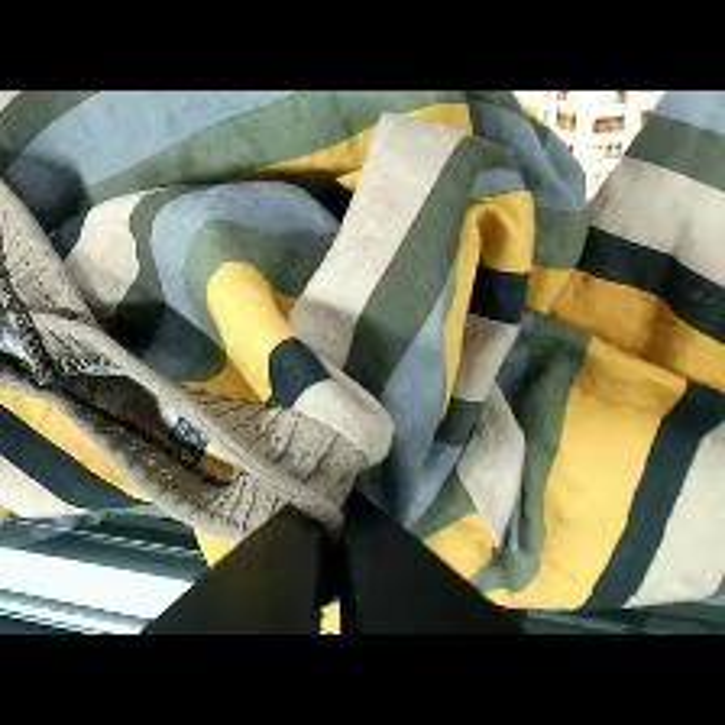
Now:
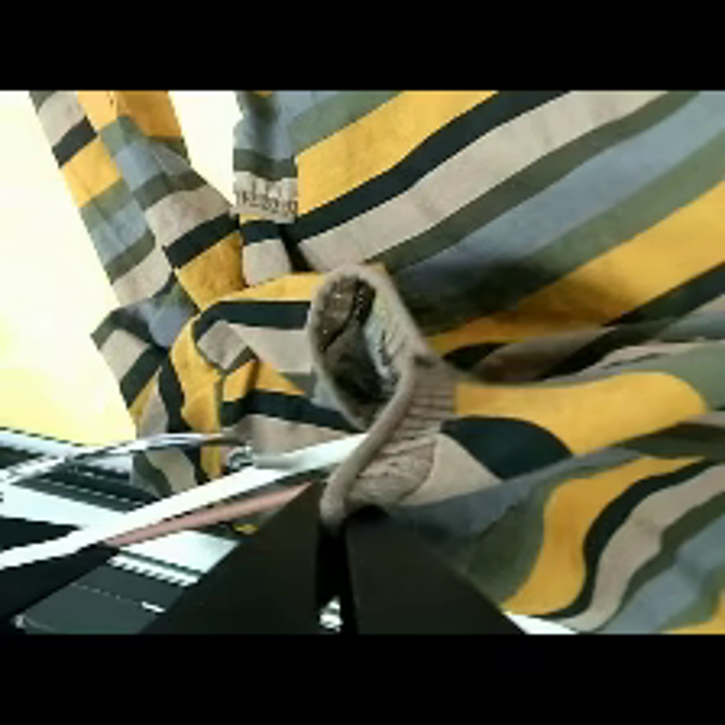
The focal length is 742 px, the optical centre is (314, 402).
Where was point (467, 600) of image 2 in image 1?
on the gripper
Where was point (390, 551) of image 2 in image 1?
on the gripper
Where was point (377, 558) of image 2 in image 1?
on the gripper
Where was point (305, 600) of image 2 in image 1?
on the gripper
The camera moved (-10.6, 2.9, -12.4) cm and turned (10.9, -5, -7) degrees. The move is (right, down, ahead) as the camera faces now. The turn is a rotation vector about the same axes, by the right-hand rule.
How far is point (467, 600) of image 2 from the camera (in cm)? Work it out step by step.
In image 1: it moves with the camera, so can't triangulate
Depth by eye ≈ 13.2 cm
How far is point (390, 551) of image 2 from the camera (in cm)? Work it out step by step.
In image 1: it moves with the camera, so can't triangulate
Depth by eye ≈ 15.0 cm
